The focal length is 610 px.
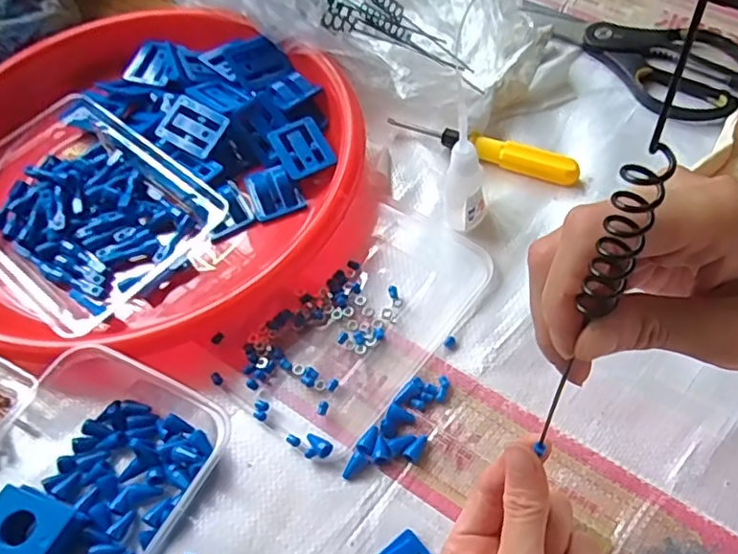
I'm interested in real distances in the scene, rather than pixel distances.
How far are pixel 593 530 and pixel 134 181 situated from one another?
1.242 feet

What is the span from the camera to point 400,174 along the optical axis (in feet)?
1.491

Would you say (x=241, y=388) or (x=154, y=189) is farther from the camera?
(x=154, y=189)

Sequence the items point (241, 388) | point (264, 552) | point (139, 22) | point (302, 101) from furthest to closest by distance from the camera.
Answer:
point (139, 22) > point (302, 101) > point (241, 388) > point (264, 552)

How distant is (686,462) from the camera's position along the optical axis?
0.986 ft

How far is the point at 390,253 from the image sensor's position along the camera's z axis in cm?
40.8

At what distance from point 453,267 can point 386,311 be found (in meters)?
0.053

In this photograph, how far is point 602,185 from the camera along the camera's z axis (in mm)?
409

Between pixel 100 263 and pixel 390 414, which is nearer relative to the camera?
pixel 390 414

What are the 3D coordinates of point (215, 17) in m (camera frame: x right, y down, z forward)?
(-0.115, -0.201, 0.522)

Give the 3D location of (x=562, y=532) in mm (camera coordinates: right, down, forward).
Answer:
(87, 116, 257)

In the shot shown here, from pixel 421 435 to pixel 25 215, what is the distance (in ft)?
1.035

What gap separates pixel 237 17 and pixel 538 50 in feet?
0.775

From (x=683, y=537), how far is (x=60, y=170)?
46.3 cm

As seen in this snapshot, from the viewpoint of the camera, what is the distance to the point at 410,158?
46.1cm

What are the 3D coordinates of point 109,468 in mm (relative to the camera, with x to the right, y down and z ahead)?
(-142, 108, 360)

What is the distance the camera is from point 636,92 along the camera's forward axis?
0.453 meters

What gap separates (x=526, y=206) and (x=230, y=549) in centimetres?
28.1

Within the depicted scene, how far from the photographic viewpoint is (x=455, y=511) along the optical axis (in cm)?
31.3

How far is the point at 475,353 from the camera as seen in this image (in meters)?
0.361

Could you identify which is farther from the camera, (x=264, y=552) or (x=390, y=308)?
(x=390, y=308)

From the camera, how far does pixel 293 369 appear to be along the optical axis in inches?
14.63

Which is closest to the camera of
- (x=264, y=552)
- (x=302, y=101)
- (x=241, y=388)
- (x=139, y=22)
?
(x=264, y=552)
